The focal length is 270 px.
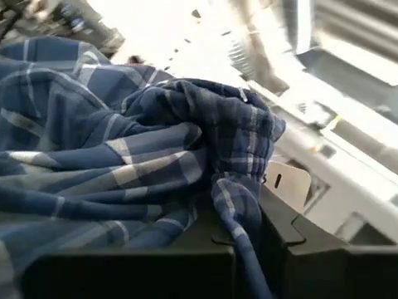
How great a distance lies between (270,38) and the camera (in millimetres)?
3324

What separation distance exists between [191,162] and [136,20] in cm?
385.7

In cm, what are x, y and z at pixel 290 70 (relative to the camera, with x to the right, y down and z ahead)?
(118.6, -102.3, 341.5)

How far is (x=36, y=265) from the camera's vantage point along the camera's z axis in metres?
0.034

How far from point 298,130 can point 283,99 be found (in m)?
0.482

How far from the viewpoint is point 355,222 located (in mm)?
3349

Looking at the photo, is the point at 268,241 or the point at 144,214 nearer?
the point at 268,241

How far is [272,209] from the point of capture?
77 millimetres

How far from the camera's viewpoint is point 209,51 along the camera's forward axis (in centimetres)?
370.6

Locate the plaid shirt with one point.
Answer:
(235,195)

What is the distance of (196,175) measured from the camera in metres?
0.098

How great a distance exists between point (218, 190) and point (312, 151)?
12.654 feet

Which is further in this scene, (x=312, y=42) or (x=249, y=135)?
(x=312, y=42)

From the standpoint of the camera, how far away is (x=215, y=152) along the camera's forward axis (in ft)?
0.333

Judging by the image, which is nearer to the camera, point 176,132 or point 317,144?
point 176,132

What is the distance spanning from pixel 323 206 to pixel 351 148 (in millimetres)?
869

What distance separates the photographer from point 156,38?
11.838ft

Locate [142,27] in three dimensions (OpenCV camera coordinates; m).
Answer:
(-0.735, -1.591, 3.527)
